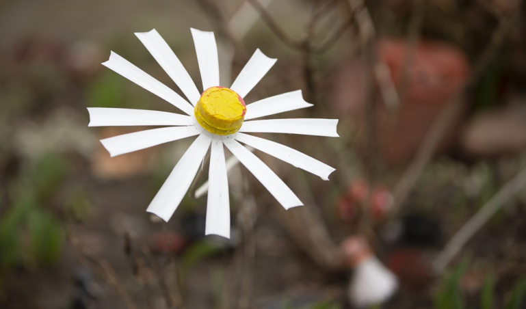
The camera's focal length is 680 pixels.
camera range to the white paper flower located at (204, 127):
44.9 centimetres
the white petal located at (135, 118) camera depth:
44.8 centimetres
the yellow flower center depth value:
44.2 centimetres
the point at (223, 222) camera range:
42.8 centimetres
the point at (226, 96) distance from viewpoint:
45.0 centimetres
